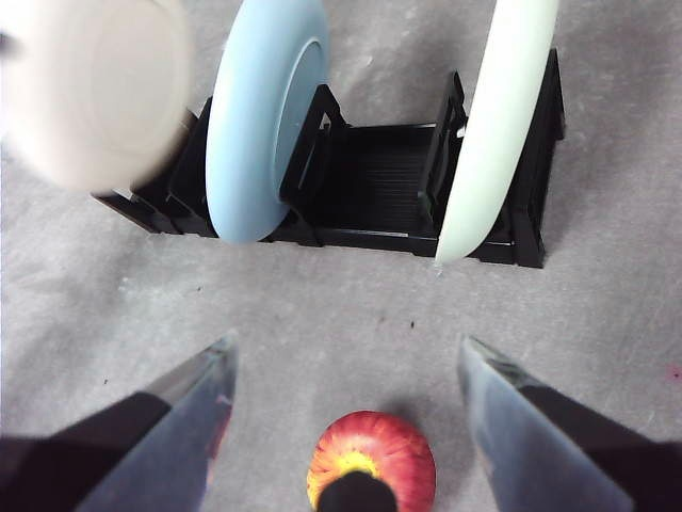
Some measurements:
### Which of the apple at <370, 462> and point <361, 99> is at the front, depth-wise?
apple at <370, 462>

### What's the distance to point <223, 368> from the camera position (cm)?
11.4

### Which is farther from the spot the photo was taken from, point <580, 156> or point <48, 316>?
point <48, 316>

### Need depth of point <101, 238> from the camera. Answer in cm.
55.5

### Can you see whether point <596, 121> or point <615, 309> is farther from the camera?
point <596, 121>

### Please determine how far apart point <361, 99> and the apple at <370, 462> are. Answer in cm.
34.1

